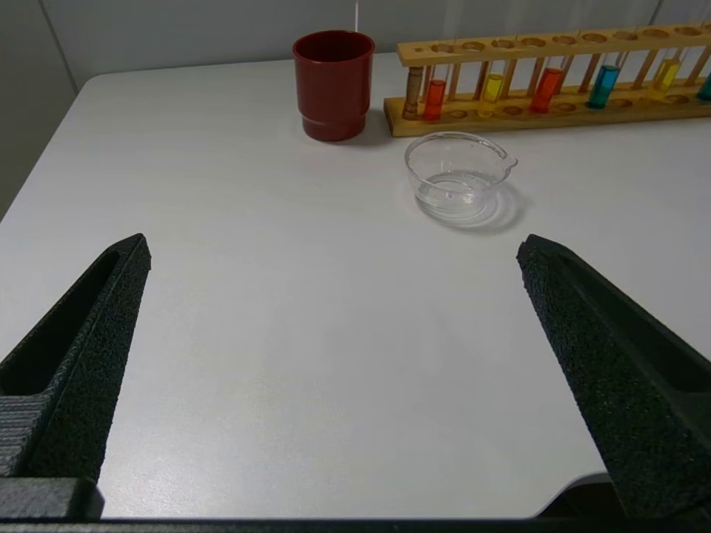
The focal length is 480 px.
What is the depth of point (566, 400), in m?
0.293
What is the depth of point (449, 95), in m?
0.522
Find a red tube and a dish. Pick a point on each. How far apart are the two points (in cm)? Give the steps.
Red tube: at (434, 101), depth ≈ 49.6 cm
Dish: at (458, 175), depth ≈ 45.3 cm
Offset in the image plane ≈ 8.6 cm
Depth offset = 49.6 − 45.3 = 4.3 cm
Total distance = √(offset in the image plane² + depth offset²) = √(8.6² + 4.3²) = 9.6 cm
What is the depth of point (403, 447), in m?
0.280
